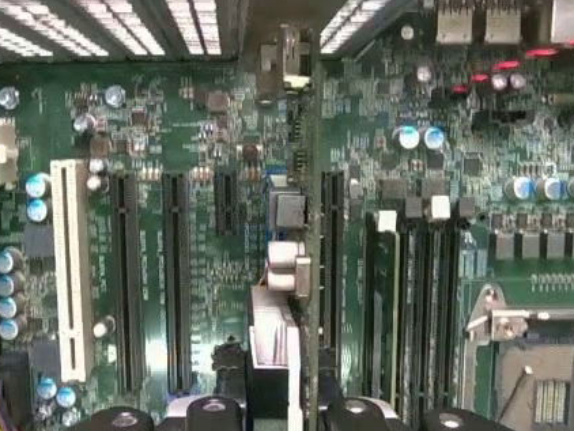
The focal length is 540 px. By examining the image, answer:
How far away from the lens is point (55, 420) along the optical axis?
215 millimetres

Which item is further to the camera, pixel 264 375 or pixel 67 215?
pixel 67 215

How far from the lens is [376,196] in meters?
0.218

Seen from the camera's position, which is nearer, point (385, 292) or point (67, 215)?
point (67, 215)

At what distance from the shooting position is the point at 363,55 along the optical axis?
0.690 ft

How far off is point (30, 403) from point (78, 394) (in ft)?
0.061

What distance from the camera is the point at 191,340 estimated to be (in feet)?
0.712

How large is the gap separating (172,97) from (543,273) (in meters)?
0.167

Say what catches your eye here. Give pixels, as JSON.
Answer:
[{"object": "gpu", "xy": [276, 284]}]

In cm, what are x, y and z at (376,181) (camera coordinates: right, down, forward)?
(3.5, -1.4, 21.7)

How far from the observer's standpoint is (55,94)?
0.201m

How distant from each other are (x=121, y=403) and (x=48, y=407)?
2.9 centimetres

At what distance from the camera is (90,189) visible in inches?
8.03

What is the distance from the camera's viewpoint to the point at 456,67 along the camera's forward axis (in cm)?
21.1

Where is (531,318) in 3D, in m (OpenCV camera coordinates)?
(0.100, 0.043, 0.229)

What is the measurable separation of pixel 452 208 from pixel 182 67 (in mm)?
118

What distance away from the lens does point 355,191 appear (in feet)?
0.708

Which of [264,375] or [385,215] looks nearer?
[264,375]
